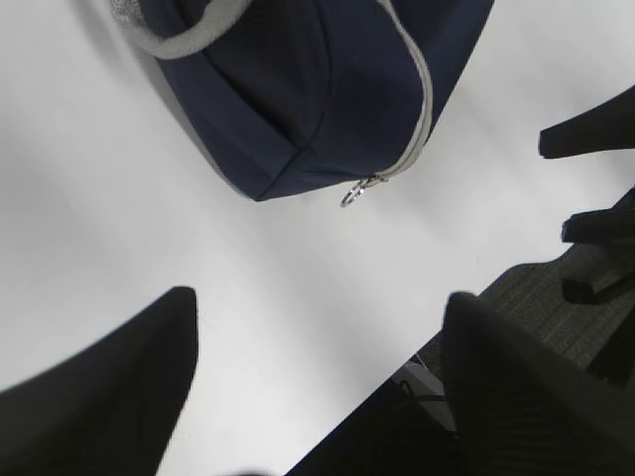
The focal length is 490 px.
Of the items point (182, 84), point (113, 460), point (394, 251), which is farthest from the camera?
point (394, 251)

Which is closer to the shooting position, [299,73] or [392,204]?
[299,73]

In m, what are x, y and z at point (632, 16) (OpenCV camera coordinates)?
(0.330, -0.215, 0.514)

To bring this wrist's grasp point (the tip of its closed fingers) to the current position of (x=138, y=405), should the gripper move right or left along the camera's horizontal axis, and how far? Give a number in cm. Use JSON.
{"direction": "left", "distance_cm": 3.5}

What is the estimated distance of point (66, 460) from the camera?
0.064 metres

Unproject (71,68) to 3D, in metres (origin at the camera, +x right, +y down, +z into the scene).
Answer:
(-0.171, -0.107, 0.344)

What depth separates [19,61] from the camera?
33.4 centimetres

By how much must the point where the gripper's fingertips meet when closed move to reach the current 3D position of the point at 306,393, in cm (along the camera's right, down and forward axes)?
(-1.1, 9.3, 23.5)

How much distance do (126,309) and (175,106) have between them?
149 mm

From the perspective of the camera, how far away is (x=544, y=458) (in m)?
0.077

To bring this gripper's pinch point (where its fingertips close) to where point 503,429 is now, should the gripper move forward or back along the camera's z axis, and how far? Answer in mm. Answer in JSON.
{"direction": "back", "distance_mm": 28}

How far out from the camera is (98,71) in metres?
0.348

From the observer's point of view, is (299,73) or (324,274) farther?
(324,274)

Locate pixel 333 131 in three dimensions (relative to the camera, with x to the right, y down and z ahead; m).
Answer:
(0.007, -0.041, 0.222)

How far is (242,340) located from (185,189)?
0.116m

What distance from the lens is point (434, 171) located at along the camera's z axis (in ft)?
1.365

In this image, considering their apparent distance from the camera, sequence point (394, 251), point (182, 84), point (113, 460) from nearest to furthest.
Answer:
1. point (113, 460)
2. point (182, 84)
3. point (394, 251)

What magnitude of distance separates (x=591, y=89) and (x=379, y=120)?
1.203 ft

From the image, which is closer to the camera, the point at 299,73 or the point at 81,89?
the point at 299,73

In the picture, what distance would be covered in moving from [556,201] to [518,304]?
1062 millimetres

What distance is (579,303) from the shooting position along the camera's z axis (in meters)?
1.477

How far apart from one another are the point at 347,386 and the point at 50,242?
0.230m

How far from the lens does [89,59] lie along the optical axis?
0.348 m

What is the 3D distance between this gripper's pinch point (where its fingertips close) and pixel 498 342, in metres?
0.043

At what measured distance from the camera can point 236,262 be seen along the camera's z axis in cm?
35.5

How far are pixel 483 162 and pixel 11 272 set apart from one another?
372 mm

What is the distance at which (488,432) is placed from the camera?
98 millimetres
